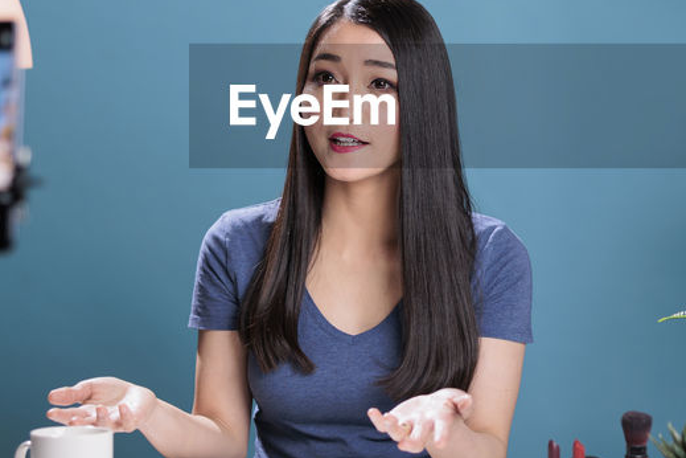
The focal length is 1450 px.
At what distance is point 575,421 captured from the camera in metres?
3.02

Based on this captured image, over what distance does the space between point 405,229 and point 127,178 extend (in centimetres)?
113

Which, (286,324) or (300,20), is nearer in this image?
(286,324)

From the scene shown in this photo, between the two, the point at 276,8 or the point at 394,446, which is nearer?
the point at 394,446

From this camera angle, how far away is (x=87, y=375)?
3.21 metres

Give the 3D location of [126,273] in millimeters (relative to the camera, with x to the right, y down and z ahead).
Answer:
(-462, 92, 3162)

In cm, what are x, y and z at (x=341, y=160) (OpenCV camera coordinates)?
(0, -10, 216)

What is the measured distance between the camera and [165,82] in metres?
3.10

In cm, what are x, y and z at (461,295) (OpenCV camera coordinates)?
(18, 10, 214)

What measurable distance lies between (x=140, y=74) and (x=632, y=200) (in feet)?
3.52

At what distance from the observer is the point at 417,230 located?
7.08ft

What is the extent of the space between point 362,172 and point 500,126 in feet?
2.82

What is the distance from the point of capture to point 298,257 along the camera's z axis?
2.21 metres

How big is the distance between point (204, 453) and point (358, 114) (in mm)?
535

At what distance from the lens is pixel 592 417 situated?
3014mm

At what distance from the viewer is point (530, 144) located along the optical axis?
298 cm

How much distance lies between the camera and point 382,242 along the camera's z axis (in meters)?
2.26

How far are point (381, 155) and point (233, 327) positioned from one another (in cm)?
34

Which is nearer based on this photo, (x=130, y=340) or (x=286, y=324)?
(x=286, y=324)

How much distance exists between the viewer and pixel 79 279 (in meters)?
3.18

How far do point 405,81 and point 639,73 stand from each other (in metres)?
0.91
